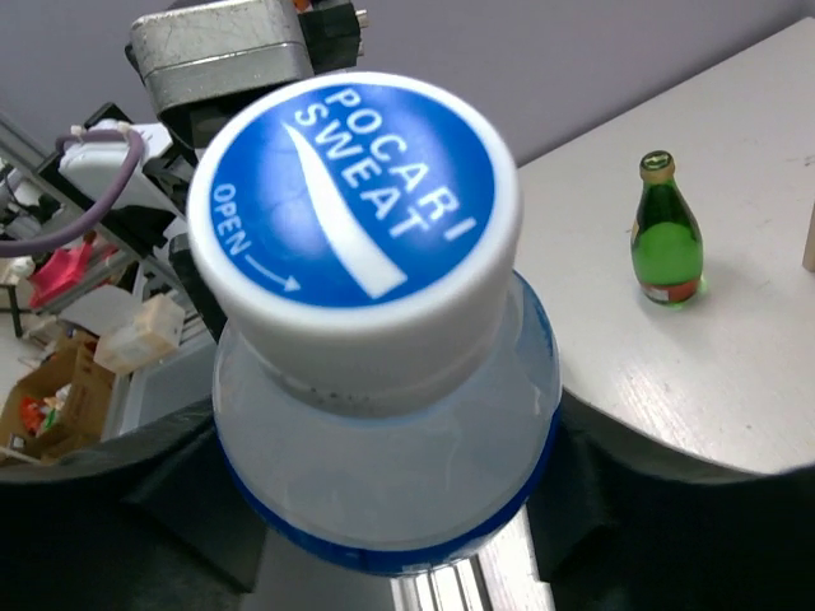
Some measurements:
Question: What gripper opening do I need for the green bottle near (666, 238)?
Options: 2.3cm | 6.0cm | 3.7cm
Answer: 6.0cm

